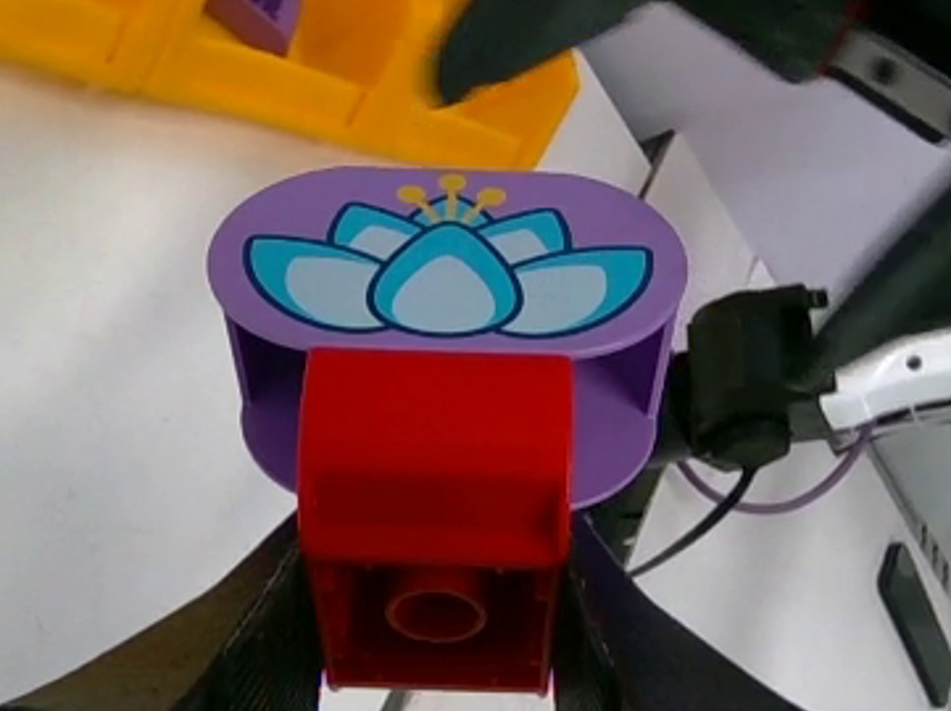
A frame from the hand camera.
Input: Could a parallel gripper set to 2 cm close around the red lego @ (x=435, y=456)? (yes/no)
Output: no
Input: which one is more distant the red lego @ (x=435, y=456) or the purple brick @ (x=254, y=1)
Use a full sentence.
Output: As for the red lego @ (x=435, y=456) and the purple brick @ (x=254, y=1), the farther away is the purple brick.
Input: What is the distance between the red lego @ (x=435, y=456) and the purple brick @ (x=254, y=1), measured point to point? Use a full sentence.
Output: The actual distance between the red lego @ (x=435, y=456) and the purple brick @ (x=254, y=1) is close to 40.6 cm.
